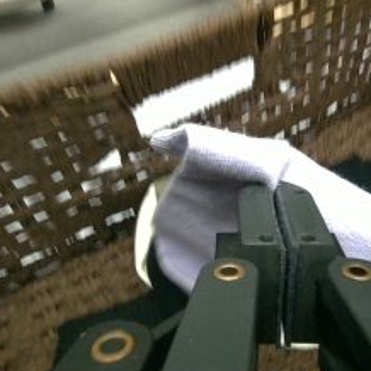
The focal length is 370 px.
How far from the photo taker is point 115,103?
18.2 centimetres

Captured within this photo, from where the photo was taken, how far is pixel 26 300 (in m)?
0.219

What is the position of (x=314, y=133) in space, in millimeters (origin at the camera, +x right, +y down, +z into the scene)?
(98, -40, 273)

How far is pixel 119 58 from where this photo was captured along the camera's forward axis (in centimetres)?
17.3

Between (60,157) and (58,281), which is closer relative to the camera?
(60,157)

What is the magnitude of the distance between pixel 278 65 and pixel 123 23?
1574mm

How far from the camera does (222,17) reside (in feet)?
0.609

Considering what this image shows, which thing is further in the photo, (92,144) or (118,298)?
(118,298)

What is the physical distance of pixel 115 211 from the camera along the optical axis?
8.88 inches

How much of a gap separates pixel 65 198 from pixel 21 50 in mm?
1583

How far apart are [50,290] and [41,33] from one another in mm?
1661

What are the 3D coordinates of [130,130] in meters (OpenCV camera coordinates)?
(-0.028, -0.029, 0.197)

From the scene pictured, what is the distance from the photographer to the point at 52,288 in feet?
0.727

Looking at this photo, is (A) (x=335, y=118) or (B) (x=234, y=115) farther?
(A) (x=335, y=118)

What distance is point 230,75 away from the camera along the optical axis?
206mm

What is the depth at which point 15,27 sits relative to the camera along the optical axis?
1.678m

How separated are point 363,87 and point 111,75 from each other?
0.198 metres
